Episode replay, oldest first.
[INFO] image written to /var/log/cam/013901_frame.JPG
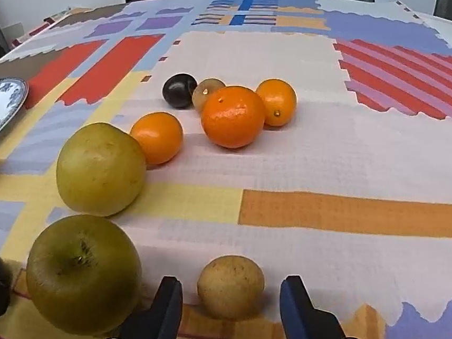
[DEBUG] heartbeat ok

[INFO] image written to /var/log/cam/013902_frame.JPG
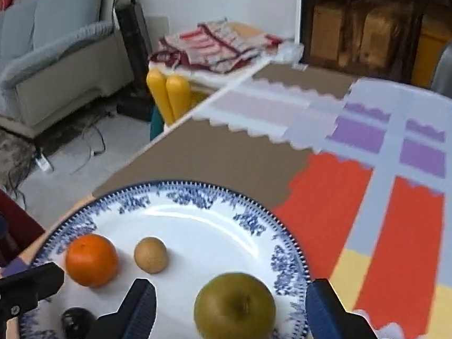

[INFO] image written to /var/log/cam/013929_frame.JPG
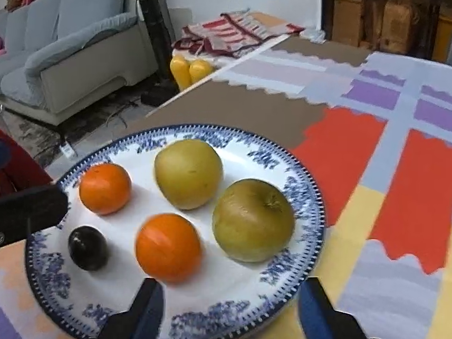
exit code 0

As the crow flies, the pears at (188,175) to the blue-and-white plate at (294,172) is 8 cm.
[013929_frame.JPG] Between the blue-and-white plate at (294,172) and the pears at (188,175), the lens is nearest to the pears.
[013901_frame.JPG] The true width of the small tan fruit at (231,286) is 3 cm.
